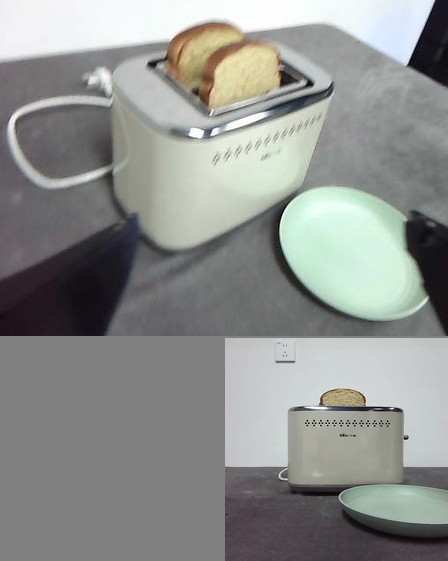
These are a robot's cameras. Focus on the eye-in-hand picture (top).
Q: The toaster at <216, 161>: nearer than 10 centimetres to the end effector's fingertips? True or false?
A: false
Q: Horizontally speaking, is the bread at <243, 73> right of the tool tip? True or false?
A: false
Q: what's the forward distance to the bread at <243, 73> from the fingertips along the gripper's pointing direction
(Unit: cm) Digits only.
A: 31.2
